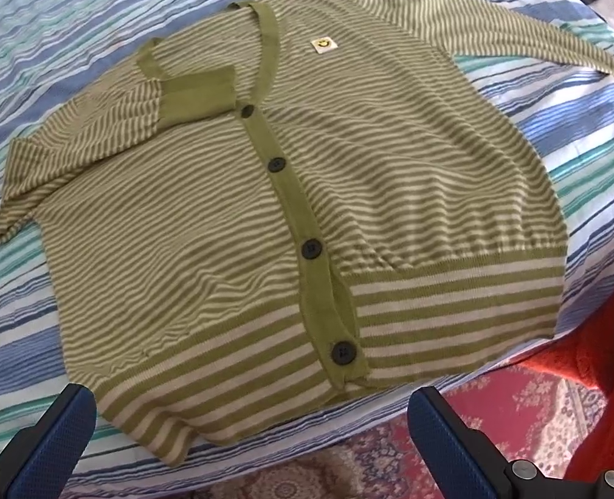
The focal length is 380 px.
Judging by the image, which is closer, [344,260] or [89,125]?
[344,260]

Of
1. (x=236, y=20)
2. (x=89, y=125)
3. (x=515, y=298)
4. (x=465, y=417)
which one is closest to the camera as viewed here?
(x=515, y=298)

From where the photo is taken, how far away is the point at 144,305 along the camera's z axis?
10.66 inches

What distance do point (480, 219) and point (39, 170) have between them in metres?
0.446

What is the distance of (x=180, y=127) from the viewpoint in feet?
1.193

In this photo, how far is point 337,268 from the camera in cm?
26.0

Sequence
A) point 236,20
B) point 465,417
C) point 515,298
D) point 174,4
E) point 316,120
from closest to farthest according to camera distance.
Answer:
point 515,298, point 316,120, point 236,20, point 174,4, point 465,417

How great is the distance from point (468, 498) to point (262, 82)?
397mm

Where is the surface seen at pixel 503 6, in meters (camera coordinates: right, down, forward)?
(0.306, -0.360, 0.413)

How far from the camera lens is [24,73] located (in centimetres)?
49.0

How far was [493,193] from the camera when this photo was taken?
0.267 meters

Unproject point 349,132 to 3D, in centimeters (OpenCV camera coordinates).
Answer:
(3.9, -10.2, 31.7)

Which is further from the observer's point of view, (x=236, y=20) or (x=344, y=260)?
(x=236, y=20)

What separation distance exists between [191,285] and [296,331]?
3.51 inches

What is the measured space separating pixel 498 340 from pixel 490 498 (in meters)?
0.204

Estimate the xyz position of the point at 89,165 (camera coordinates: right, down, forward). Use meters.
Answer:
(-0.237, -0.099, 0.359)

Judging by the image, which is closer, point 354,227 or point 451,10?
point 354,227

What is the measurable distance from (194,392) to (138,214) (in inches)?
6.92

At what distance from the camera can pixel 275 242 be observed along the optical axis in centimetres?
27.9

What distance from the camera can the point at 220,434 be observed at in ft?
0.718

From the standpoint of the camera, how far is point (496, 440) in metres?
0.607

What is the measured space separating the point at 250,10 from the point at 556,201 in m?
0.420

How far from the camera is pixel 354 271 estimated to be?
0.842ft
